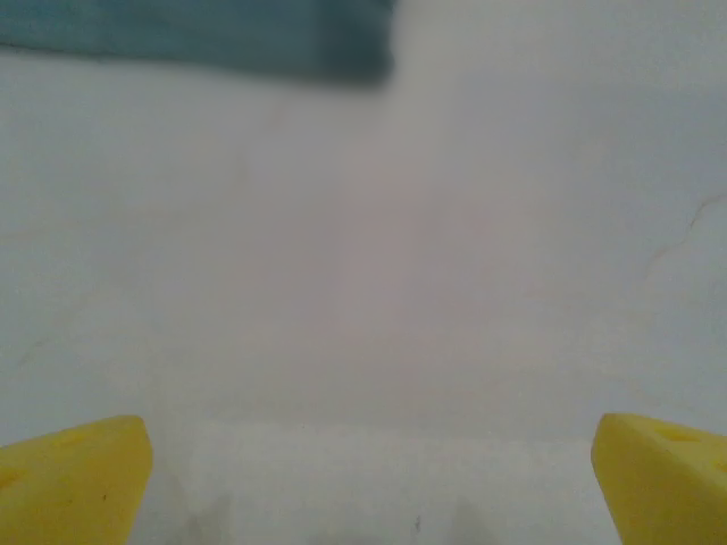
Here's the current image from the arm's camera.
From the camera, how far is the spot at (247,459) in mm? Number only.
134
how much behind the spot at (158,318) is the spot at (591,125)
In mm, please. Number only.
78
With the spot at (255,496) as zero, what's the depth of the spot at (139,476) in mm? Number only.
-37
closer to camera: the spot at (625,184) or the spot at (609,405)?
spot at (609,405)
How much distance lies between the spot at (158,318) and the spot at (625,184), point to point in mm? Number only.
214
